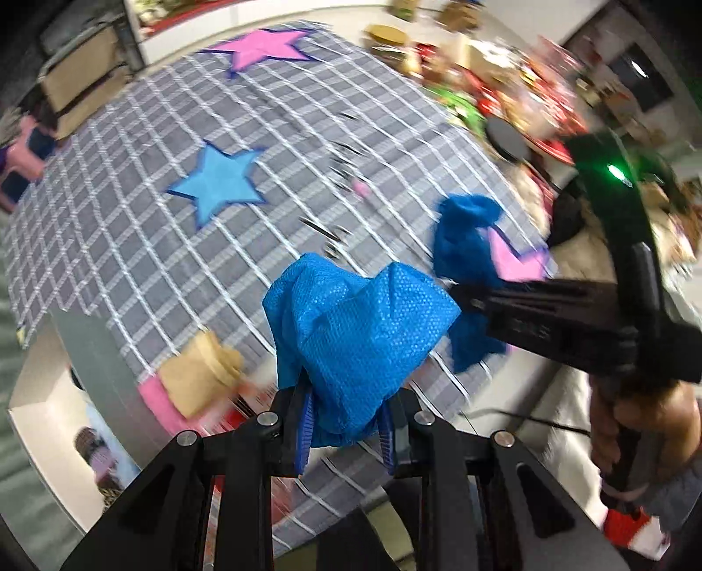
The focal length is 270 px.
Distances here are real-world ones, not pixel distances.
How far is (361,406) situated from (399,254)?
244mm

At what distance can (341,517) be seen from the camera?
23.7 centimetres

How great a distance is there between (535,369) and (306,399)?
1296mm

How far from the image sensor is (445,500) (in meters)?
0.046

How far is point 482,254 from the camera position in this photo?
159mm

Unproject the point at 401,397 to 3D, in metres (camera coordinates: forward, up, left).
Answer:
(0.088, -0.034, -0.020)

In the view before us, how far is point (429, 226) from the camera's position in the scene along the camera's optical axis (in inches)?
12.51

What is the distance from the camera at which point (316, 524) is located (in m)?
0.230

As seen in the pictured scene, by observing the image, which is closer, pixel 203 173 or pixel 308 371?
pixel 308 371

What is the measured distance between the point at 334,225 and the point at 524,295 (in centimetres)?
22.3

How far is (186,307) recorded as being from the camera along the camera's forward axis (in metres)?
0.252

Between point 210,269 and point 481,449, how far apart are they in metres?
0.282

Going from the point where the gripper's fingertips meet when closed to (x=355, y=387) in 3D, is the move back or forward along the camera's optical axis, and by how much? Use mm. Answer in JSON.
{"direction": "back", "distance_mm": 47}

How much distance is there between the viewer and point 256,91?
298 millimetres

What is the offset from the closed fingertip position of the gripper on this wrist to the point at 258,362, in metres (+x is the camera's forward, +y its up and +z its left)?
(0.129, -0.029, 0.087)

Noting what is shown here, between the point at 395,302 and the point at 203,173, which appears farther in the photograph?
the point at 203,173

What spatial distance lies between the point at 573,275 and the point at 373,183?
32.71 inches

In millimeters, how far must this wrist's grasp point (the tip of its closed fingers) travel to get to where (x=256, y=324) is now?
161

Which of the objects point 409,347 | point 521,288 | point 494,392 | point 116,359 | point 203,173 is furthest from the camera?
point 494,392

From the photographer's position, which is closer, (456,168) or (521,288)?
(521,288)

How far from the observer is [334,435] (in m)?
0.097

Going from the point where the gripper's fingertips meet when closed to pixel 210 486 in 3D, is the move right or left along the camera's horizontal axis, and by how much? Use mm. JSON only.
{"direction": "left", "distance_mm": 40}

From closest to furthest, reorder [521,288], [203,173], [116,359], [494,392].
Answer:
[521,288] < [116,359] < [203,173] < [494,392]

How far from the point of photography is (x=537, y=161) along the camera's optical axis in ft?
2.136

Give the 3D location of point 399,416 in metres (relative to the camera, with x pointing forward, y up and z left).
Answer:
(0.079, -0.037, -0.018)

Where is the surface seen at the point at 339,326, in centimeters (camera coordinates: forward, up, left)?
(8.7, -0.9, 0.2)

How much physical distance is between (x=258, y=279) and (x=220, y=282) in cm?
4.1
